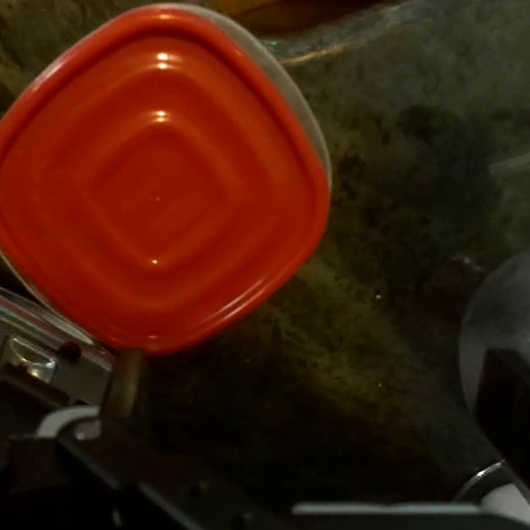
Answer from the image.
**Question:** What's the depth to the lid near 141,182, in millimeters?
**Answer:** 311 mm.

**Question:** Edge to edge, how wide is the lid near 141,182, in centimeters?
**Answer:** 15.5 cm.

